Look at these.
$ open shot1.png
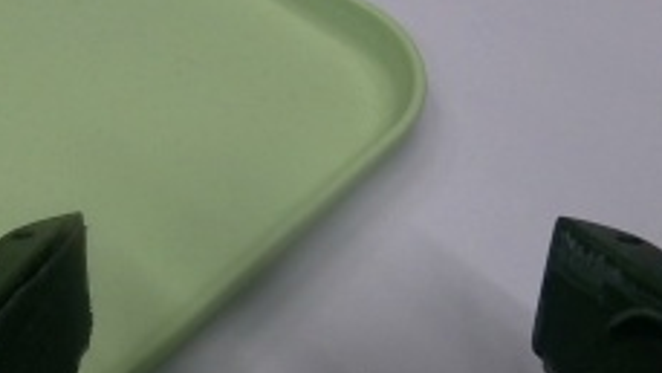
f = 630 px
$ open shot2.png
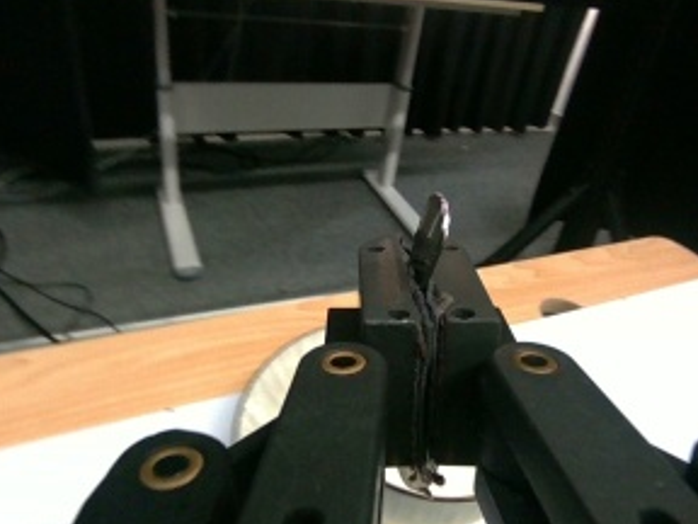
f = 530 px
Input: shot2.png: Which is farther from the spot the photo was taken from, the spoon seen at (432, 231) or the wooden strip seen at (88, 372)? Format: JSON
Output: {"answer": "wooden strip"}
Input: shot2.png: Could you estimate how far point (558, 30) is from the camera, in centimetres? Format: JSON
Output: {"answer_cm": 237.0}
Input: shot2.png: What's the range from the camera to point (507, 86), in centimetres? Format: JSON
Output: {"answer_cm": 244.5}
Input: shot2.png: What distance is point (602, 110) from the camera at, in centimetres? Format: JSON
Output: {"answer_cm": 136.8}
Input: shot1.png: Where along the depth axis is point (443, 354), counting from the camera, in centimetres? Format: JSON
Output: {"answer_cm": 13.9}
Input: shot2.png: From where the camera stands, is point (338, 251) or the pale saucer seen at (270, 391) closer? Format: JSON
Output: {"answer": "pale saucer seen at (270, 391)"}
